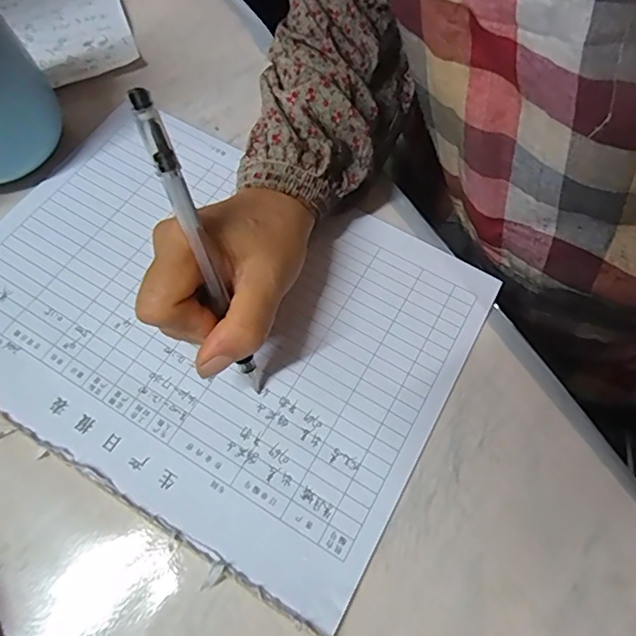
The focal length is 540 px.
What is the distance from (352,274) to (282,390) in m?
0.08

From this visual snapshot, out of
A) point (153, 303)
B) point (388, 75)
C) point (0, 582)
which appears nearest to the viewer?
point (153, 303)

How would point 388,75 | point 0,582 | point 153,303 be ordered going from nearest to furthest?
point 153,303, point 0,582, point 388,75

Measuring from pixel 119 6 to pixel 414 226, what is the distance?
0.30 m

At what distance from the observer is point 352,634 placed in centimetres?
25.8

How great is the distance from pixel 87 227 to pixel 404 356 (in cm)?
21.1

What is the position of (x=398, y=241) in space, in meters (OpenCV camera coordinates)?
(0.052, -0.050, 0.335)

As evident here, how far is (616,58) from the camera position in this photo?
0.607 ft

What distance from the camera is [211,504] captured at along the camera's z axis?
276 mm

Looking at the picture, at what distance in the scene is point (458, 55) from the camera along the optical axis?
0.24m

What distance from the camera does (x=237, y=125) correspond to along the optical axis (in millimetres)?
372

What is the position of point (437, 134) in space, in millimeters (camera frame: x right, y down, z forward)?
(71, -110, 307)

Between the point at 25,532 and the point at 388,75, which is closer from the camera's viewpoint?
the point at 25,532

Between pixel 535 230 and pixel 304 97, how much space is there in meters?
0.15

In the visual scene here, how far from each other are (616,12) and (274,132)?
172 mm

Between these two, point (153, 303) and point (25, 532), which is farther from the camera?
point (25, 532)

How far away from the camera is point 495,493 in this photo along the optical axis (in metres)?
0.28

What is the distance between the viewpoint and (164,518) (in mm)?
273

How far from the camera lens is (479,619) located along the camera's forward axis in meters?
0.26

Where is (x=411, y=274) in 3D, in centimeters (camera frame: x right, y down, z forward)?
(5.8, -2.8, 32.6)

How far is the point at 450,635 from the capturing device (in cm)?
25.9

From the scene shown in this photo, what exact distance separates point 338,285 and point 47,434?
6.89 inches

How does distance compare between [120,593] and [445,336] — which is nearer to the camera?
[120,593]
